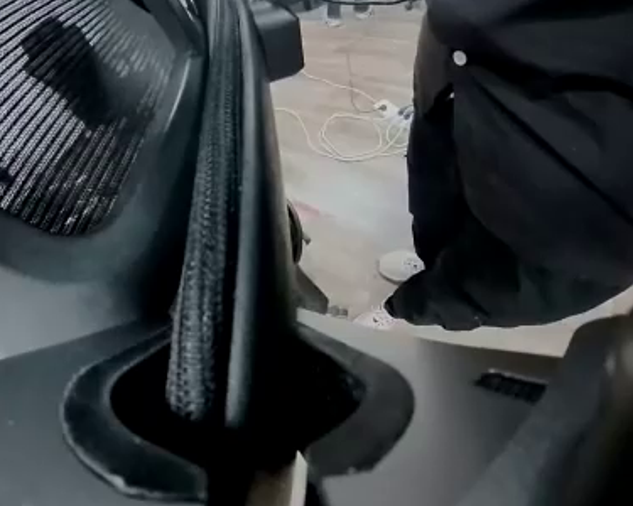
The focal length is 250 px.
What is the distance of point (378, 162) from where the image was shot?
1.24m

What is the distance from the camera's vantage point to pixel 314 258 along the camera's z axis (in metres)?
1.16

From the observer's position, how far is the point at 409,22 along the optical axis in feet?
5.21

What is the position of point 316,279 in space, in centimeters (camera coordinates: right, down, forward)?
(0.1, 11.1, 112.9)

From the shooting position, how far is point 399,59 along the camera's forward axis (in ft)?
4.75

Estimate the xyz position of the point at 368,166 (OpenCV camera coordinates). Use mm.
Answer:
(272, -415, 1246)

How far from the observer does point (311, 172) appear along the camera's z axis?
128.6 centimetres

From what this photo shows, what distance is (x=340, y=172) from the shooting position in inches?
49.59

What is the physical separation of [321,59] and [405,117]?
83.6 centimetres

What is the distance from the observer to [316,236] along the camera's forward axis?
1.18m

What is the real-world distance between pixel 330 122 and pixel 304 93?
13.25 inches

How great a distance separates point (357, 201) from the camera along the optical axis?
1.20 meters

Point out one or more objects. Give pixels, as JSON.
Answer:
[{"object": "mesh headrest", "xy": [4, 66]}]

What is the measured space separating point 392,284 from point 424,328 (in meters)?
0.20
